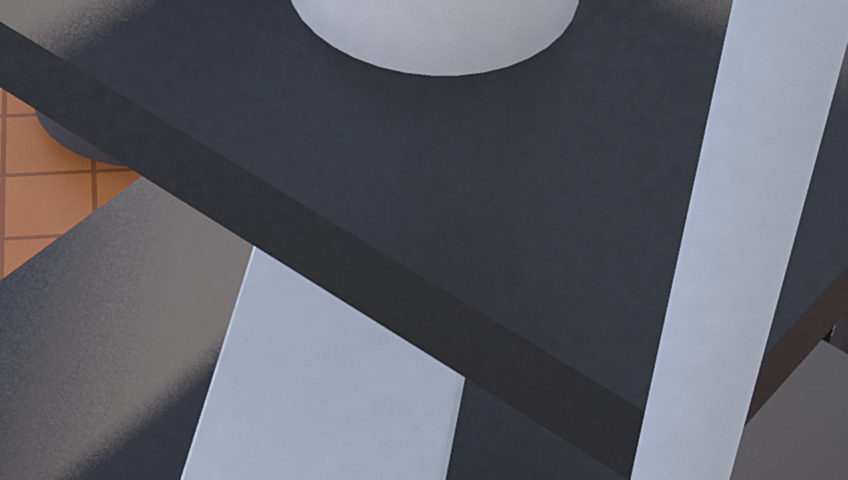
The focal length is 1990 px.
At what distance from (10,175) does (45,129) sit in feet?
0.093

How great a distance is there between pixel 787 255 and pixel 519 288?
66 millimetres

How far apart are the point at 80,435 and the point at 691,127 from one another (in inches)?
8.77

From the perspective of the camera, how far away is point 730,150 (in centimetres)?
26.1

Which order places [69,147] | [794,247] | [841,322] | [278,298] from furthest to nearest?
[69,147]
[841,322]
[278,298]
[794,247]

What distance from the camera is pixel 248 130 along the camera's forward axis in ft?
1.167

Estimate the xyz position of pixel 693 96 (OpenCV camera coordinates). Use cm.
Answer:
(5.0, -2.7, 37.0)

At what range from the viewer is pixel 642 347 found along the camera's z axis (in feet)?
1.064

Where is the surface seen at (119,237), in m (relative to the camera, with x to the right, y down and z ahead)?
(-0.088, -0.001, 0.574)

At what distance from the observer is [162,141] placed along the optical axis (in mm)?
361

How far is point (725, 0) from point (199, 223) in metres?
0.231

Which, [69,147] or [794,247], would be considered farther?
[69,147]

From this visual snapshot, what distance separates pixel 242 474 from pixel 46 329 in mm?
98

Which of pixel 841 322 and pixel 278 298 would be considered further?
pixel 841 322

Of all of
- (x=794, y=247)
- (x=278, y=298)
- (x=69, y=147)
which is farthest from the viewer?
(x=69, y=147)

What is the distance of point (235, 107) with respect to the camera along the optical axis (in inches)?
14.17

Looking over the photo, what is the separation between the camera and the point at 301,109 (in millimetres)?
361

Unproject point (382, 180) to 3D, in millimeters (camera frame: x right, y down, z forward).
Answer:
(-7, -10, 349)

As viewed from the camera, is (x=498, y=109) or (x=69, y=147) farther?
(x=69, y=147)

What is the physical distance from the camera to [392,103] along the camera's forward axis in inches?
14.30

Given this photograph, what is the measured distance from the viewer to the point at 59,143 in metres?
0.871

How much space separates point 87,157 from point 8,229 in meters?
0.051

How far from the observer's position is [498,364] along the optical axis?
33.3 cm
